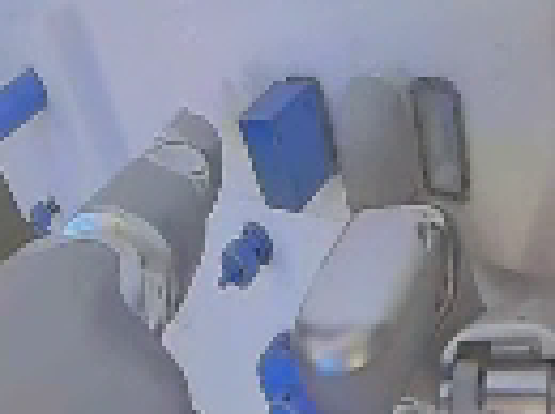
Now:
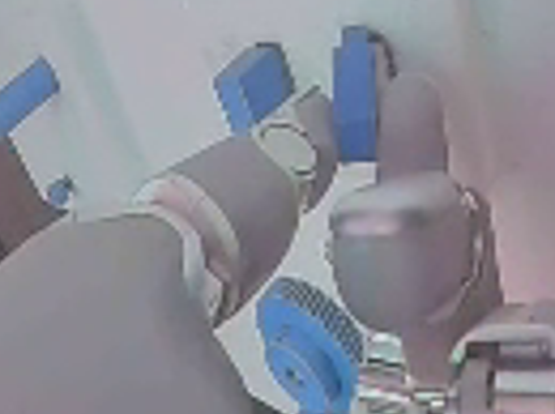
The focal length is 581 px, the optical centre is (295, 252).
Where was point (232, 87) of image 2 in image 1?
[262, 127]
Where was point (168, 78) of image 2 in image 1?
[176, 105]
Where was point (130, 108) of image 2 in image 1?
[127, 133]
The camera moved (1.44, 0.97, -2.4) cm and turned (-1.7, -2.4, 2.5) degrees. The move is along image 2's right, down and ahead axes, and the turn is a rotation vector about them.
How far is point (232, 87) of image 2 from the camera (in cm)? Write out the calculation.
Match in image 1: (262, 127)
Lens distortion: too large to triangulate
Estimated depth: about 15.6 cm
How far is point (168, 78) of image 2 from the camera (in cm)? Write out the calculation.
Match in image 1: (176, 105)
Lens distortion: too large to triangulate
Estimated depth: about 21.8 cm
